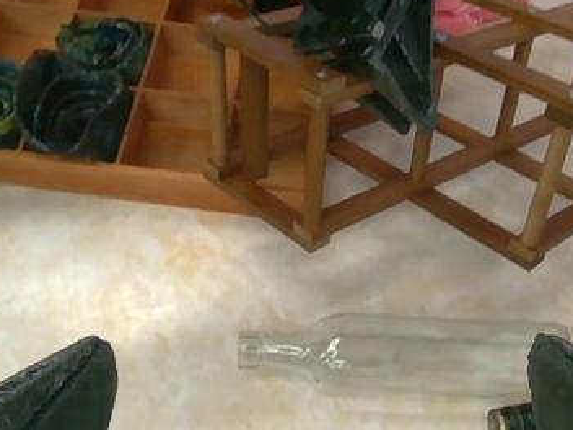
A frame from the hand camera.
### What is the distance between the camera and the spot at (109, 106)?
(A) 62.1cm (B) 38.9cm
A

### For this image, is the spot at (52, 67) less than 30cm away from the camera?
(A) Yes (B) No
B

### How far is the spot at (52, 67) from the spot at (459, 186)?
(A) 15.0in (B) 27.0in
A

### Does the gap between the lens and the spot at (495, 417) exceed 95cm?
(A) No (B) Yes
A

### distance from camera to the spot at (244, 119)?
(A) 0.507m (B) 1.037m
A

